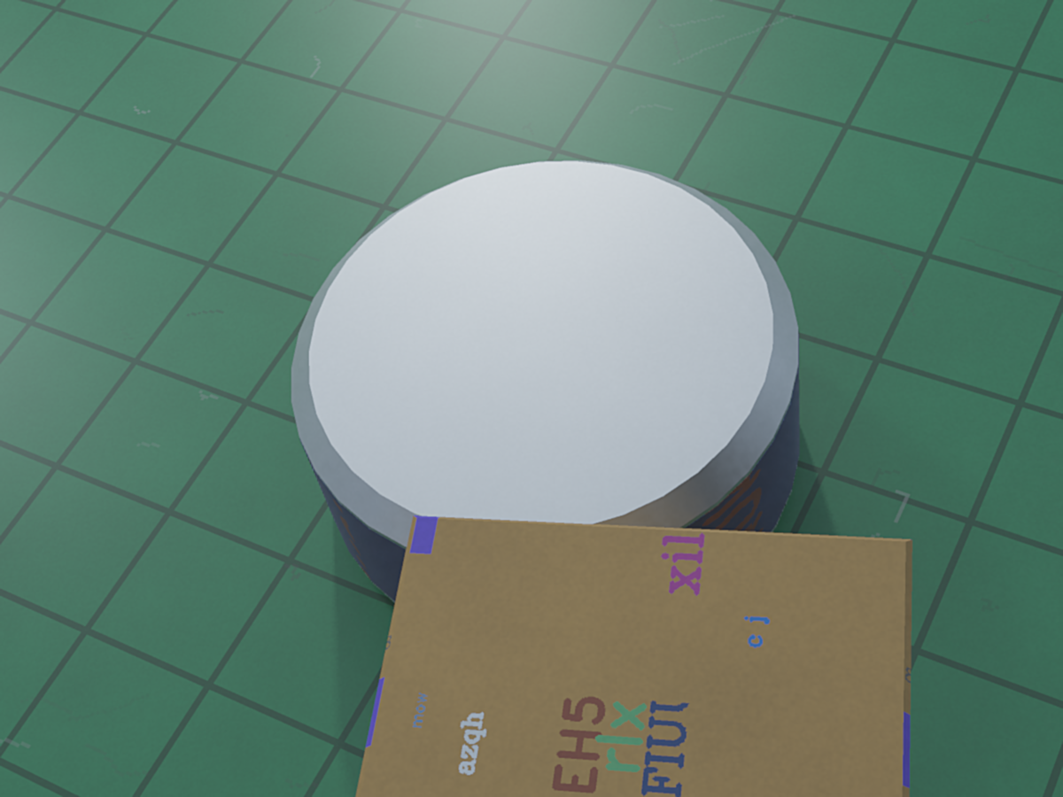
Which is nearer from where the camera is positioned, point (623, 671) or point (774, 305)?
point (623, 671)

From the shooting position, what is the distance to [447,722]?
0.662 feet

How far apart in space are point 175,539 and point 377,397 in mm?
57

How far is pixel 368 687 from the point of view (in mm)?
288

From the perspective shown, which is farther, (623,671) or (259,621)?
(259,621)

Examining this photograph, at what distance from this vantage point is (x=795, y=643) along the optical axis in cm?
20.2

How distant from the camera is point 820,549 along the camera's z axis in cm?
20.9

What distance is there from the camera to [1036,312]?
0.315m

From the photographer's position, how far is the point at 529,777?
19.6 cm

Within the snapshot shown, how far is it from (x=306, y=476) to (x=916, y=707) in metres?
0.116

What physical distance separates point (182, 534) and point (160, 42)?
5.27 inches

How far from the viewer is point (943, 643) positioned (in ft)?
0.916

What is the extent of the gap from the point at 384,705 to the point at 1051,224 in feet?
0.599

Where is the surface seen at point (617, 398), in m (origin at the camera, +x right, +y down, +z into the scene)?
(0.014, 0.000, 0.273)

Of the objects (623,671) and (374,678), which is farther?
(374,678)

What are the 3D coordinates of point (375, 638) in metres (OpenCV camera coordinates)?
(-0.027, 0.041, 0.293)

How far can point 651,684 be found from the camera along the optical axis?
201 mm
